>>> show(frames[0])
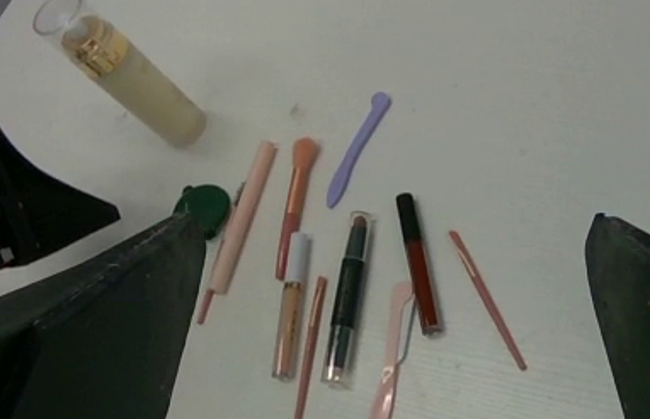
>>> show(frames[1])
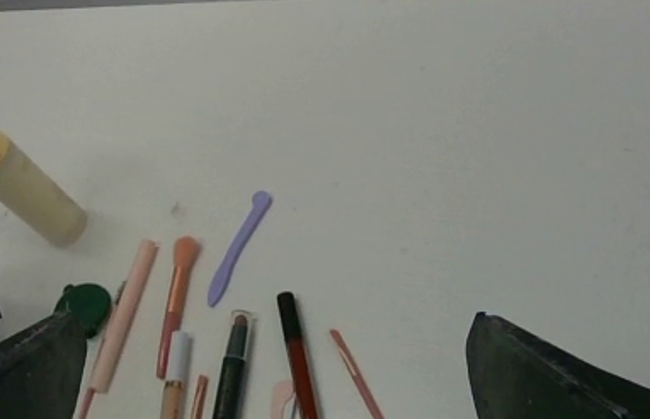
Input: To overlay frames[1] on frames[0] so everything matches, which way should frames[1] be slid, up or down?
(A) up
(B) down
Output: (A) up
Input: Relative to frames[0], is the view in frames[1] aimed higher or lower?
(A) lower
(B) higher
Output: (B) higher
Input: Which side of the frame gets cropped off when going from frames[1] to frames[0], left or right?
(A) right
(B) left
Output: (A) right
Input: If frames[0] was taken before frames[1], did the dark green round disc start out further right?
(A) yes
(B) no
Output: (A) yes
